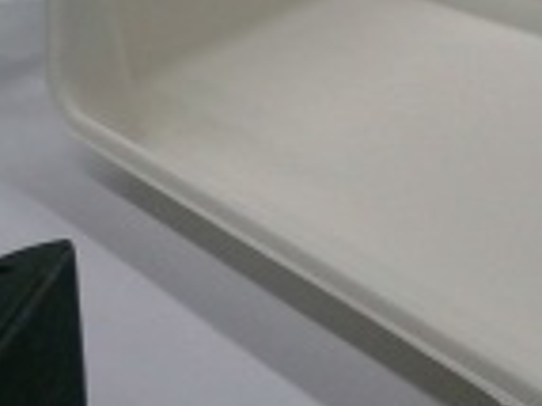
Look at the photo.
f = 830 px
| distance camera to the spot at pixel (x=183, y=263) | 8.7 inches |
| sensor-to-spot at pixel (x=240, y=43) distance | 12.3 inches |
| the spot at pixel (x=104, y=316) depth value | 8.1 inches |
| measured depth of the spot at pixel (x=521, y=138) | 10.5 inches |
